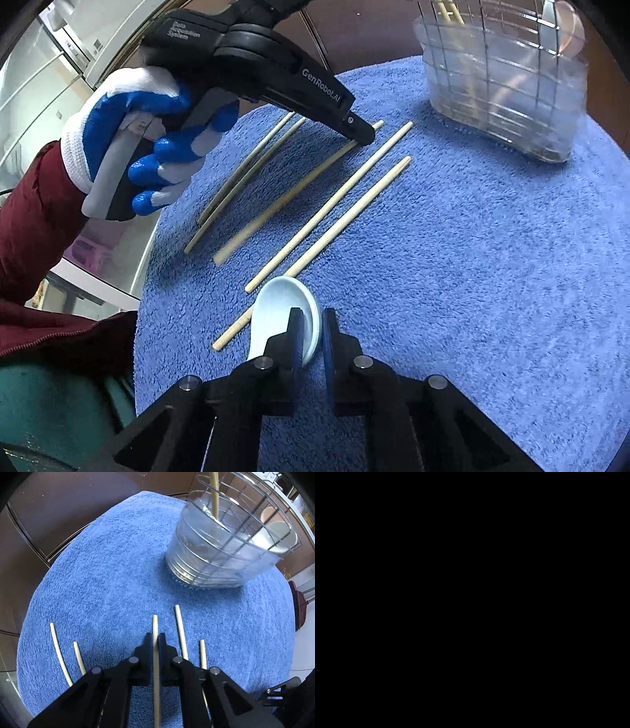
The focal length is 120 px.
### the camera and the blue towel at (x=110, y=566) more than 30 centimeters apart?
no

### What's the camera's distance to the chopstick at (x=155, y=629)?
around 12.0 centimeters

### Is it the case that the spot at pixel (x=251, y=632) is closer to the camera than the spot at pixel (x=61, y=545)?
yes

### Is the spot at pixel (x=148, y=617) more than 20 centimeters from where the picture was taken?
no

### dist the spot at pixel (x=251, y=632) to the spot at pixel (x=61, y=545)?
around 38.0 centimeters

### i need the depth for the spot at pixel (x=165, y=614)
around 12.8 centimeters

